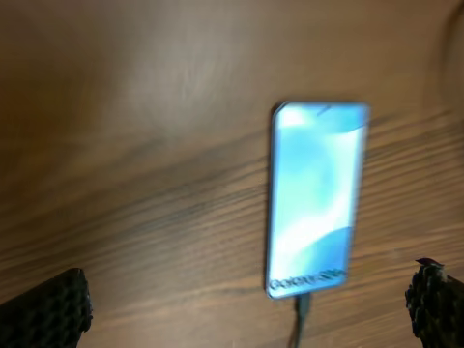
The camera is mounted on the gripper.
How much more forward travel do the fingers need to be level with the phone located at 318,129 in metres? Format: JSON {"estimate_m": 0.148}
Work out how much the end effector should move sideways and vertically to point at the phone located at 318,129. Measure in metres. Format: JSON Count right and down as positive. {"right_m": 0.057, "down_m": -0.002}
